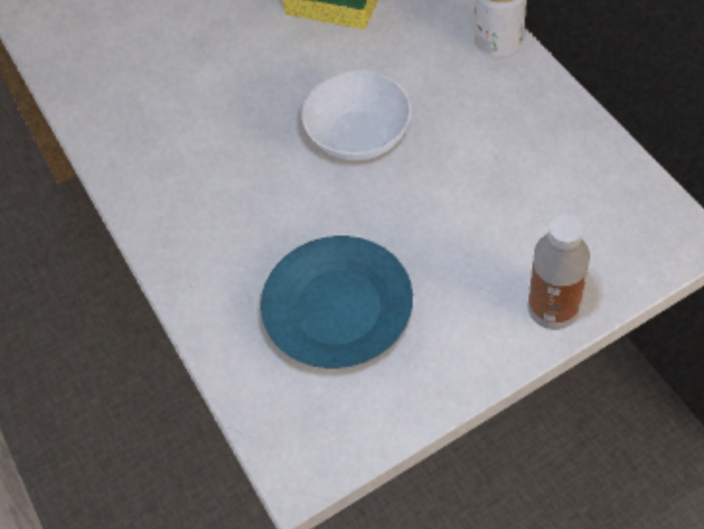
Say whether the bottle at [558, 275] sits closer to the lens than the spot at pixel [485, 43] does.
Answer: yes
The bottle at [558, 275] from the jar at [500, 8], distance? Give it in centimeters.
Answer: 37 cm
Quick check: how far is the spot at pixel [348, 526] from the plate at [336, 302]? Give it in centimeters.
Answer: 77 cm
The spot at pixel [348, 526] is how far from the camera? Give it in centimeters.
Answer: 176 cm
Tell me the distance between the camera and the jar at [500, 8]. Give it in centimeters.
Answer: 118 cm
How far is the plate at [336, 302] from where the picture was taken? Give it in centimeters.
Answer: 109 cm
